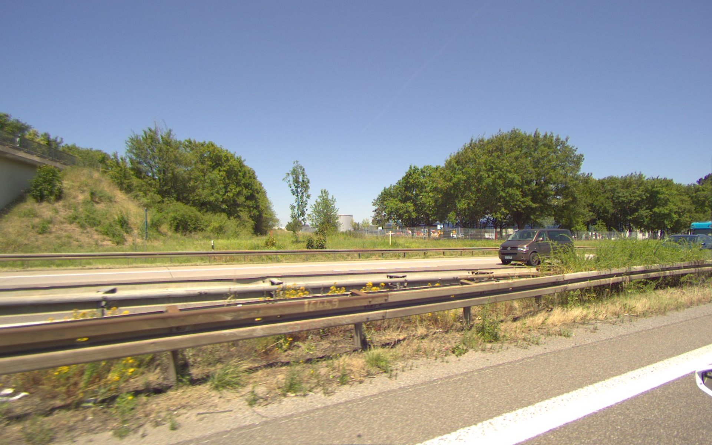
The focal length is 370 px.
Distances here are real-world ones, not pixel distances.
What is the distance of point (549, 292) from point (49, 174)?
101 feet

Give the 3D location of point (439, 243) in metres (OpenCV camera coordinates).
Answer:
(7.95, 1.75, 36.06)

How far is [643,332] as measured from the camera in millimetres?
5387

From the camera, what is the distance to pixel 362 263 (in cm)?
1906

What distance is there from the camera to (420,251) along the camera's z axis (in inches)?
1289

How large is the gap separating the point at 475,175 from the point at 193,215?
4225cm

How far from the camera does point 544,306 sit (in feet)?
22.3

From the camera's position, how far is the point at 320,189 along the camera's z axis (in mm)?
52859

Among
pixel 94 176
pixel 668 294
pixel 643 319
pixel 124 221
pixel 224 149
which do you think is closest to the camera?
pixel 643 319

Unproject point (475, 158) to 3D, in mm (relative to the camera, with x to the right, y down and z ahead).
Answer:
(16815, -9218, 52588)

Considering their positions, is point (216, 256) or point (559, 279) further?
point (216, 256)

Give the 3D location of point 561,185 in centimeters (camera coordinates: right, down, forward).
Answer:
(3315, -622, 5970)

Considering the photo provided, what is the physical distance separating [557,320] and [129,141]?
131 feet

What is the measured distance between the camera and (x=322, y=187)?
174 ft

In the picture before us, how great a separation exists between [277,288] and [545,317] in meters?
4.25

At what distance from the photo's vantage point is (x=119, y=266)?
1801 cm

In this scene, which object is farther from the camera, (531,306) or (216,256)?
(216,256)

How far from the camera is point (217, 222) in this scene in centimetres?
3511

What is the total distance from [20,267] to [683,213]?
105 m

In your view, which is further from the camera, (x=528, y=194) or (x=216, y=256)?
(x=528, y=194)

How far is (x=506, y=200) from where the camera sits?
53.4 m

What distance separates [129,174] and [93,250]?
519 inches

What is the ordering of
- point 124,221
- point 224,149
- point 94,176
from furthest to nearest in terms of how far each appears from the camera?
point 224,149 > point 94,176 > point 124,221
